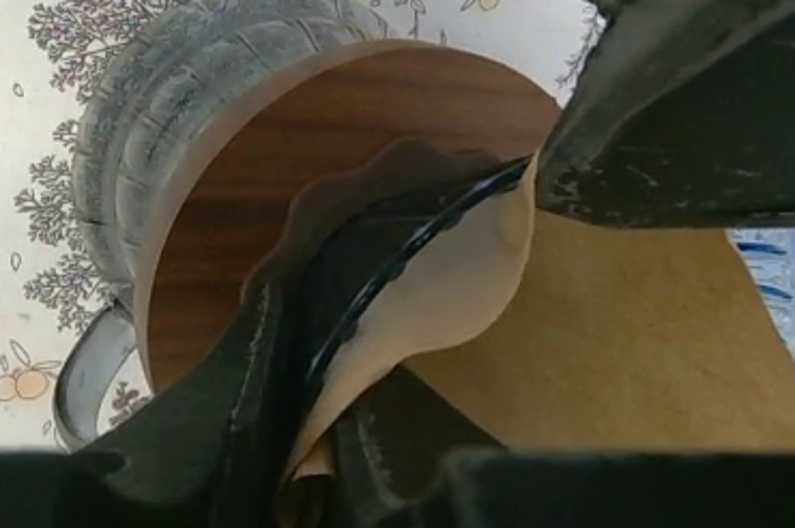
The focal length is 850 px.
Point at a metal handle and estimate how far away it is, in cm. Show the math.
Position in the image: (99, 353)
Edges: (64, 363), (112, 383)
Apparent size = √((112 - 64)² + (383 - 363)²) = 52 px
True size ≈ 1.6 cm
Depth = focal length × true size / apparent size = 850 × 1.6 / 52 = 26.2 cm
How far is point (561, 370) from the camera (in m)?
0.121
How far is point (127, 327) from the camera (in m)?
0.265
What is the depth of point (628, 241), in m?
0.132
